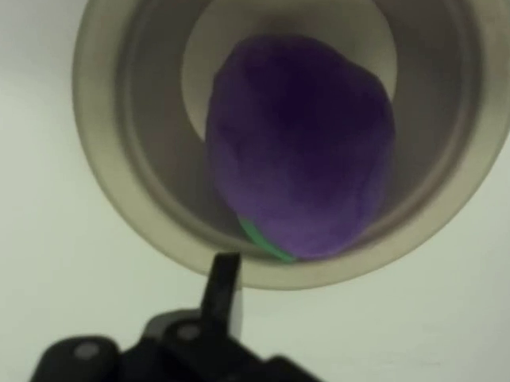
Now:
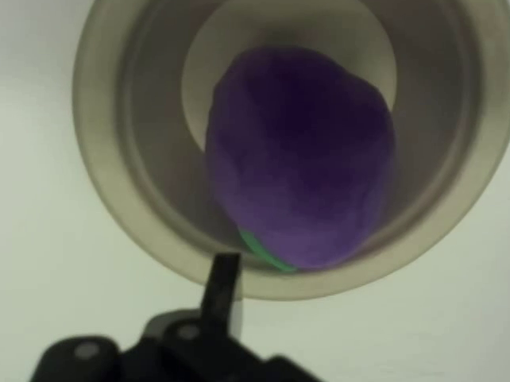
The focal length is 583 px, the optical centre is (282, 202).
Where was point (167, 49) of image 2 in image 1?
[166, 38]
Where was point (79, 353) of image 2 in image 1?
on the gripper
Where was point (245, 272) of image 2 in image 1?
[245, 263]
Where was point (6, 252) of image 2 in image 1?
[6, 241]
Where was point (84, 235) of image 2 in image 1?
[84, 225]
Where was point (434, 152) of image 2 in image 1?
[434, 142]
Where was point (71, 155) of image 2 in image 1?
[70, 144]
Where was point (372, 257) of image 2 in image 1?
[372, 247]
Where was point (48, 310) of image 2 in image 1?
[48, 300]
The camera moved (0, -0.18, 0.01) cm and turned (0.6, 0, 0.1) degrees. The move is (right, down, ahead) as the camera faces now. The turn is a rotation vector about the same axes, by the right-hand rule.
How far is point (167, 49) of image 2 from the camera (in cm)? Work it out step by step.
Match in image 1: (166, 38)
Lens distortion: small
Without the rotation = (166, 38) rotated by (-0.6, 0, -0.1) degrees = (166, 45)
Disparity in y = 45 − 49 = -4 px, too small to triangulate
Depth by eye ≈ 21.4 cm
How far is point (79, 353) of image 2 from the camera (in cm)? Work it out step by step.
Match in image 1: it moves with the camera, so can't triangulate
Depth by eye ≈ 10.6 cm
